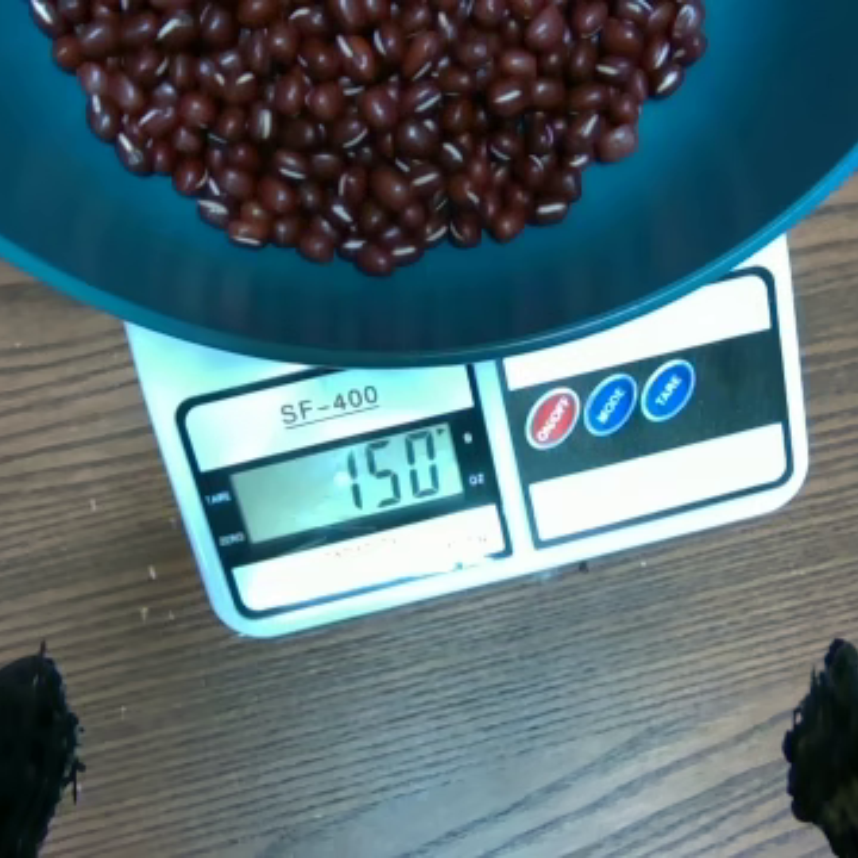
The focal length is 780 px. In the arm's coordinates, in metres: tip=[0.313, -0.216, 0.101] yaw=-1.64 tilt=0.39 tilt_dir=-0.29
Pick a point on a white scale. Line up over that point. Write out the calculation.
White scale: at (387, 487)
Going straight down, the gripper lands at: (413, 539)
Error right in the picture ≈ -0.007 m
Error up in the picture ≈ 0.014 m
Picture right, in the arm's axes = (cos(yaw), sin(yaw)) = (cos(-1.64), sin(-1.64)) = (-0.069, -0.998)
Picture up, in the arm's axes = (-sin(yaw), cos(yaw)) = (0.998, -0.069)
Move = error right · picture right + error up · picture up = -0.007 · (-0.069, -0.998) + 0.014 · (0.998, -0.069) = (0.014, 0.006) m
Goal = tip + move = (0.313, -0.216) + (0.014, 0.006) = (0.327, -0.210) m
Distance to move = √(0.014² + 0.006²) = 0.015 m
Lined up before moving (within 0.02 m)? 0.015 < 0.02, so yes
